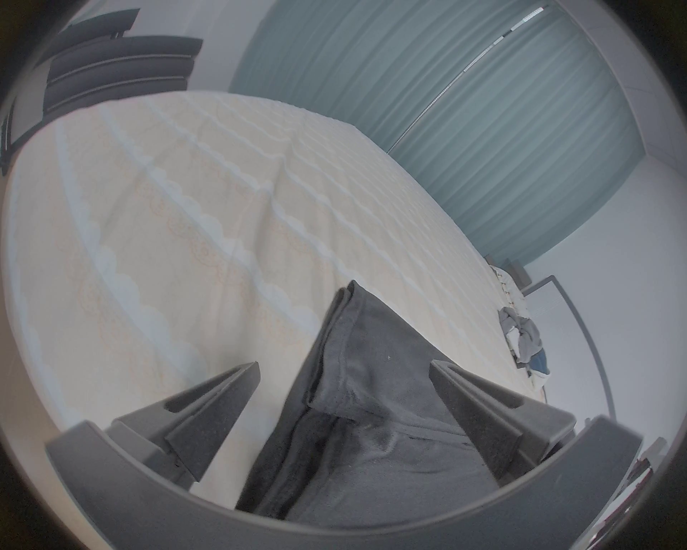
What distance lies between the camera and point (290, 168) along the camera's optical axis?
243mm

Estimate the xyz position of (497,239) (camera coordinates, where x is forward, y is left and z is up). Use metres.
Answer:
(1.395, -1.433, 0.332)

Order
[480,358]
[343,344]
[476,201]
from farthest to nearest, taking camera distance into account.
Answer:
[476,201] > [480,358] > [343,344]

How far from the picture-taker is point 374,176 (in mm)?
466

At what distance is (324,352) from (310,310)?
0.04 metres

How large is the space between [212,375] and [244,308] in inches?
1.78

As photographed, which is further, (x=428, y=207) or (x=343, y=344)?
(x=428, y=207)

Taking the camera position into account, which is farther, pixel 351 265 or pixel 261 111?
pixel 261 111

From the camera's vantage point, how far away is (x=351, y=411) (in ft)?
0.32

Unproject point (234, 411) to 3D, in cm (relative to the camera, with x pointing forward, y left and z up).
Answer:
(6.4, 4.8, -6.0)

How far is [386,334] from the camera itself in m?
0.16

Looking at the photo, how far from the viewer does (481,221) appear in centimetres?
134.7

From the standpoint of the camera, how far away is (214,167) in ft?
0.52

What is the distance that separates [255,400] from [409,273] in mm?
255

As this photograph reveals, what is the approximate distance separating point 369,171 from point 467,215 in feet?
4.42

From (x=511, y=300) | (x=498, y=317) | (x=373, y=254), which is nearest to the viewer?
(x=373, y=254)

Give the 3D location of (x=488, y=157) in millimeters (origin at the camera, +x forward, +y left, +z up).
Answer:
(1033, -1114, 896)

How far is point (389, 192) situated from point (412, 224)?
0.12 meters

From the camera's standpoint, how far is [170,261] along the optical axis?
94mm

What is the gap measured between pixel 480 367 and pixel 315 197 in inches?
15.83

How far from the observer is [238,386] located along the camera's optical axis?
0.07 m

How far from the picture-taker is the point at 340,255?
0.663 ft
